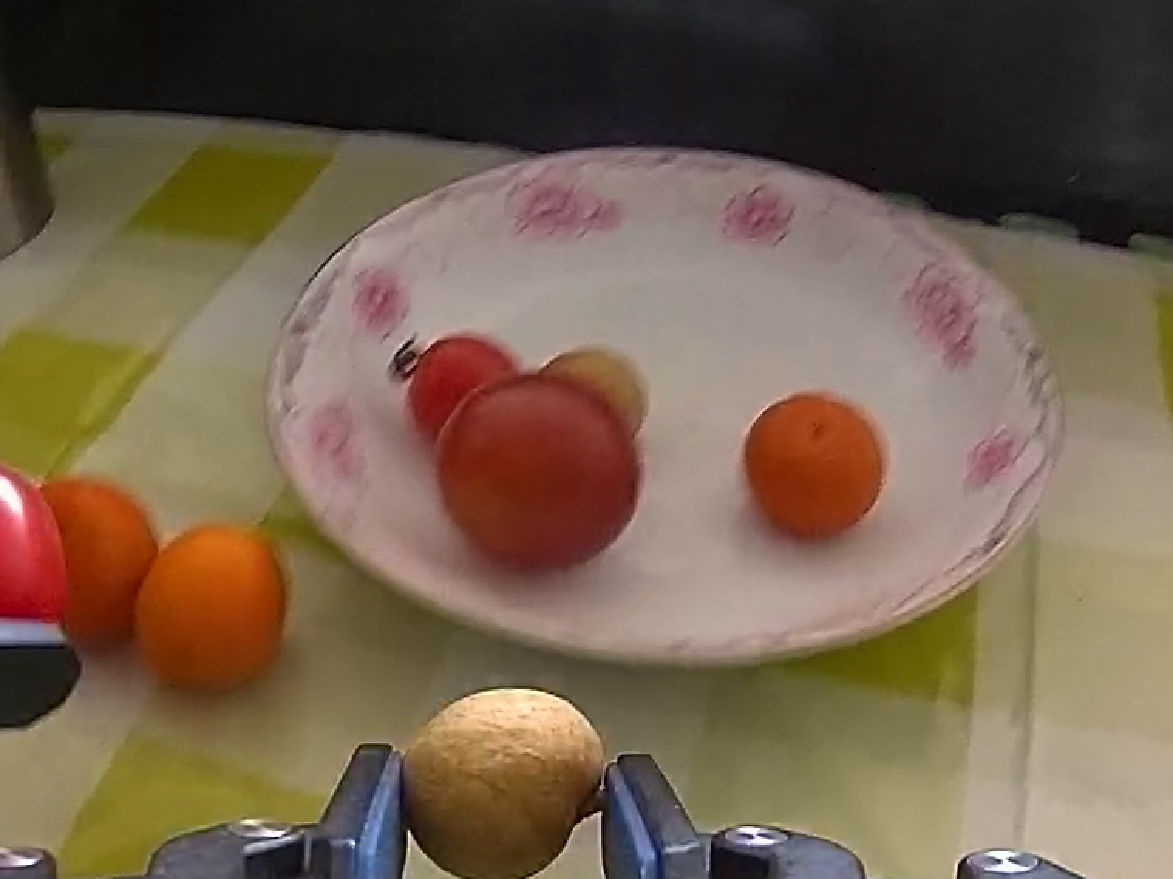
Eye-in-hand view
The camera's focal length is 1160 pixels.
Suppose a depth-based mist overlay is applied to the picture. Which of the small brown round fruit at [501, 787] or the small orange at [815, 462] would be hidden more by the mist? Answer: the small orange
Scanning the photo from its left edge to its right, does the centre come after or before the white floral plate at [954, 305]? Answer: before
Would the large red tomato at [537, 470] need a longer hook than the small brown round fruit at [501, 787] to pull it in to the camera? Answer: yes
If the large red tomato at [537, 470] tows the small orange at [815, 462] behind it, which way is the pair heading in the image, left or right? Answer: left
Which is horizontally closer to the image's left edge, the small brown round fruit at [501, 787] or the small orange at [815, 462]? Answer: the small brown round fruit
